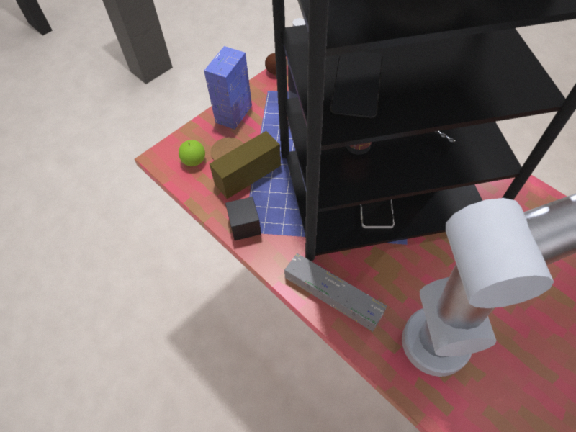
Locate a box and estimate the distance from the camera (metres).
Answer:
(335,291), 0.924 metres

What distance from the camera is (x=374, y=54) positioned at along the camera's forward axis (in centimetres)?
79.9

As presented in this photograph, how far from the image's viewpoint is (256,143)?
1.08 m

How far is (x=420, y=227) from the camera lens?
3.381 feet

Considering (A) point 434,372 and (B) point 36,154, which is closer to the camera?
(A) point 434,372

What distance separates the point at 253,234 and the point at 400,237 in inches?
12.62

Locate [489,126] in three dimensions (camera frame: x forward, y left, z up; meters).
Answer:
(0.949, -0.409, 0.182)

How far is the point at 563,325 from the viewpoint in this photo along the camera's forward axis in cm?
91.7

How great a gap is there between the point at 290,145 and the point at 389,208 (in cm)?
30.2

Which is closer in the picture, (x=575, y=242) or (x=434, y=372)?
(x=575, y=242)

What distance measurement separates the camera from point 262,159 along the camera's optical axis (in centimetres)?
107.4

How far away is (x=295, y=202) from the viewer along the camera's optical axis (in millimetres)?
1086

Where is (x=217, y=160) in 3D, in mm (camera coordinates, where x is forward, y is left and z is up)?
(1054, 158, 124)

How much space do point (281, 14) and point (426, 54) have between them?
262 millimetres

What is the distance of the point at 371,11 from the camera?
0.59 m

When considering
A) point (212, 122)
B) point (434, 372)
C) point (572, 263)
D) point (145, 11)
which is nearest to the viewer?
point (434, 372)

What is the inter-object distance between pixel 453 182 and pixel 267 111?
21.95 inches

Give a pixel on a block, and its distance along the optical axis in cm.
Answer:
(246,164), 104.8 cm

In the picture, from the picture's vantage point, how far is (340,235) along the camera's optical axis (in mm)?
1024
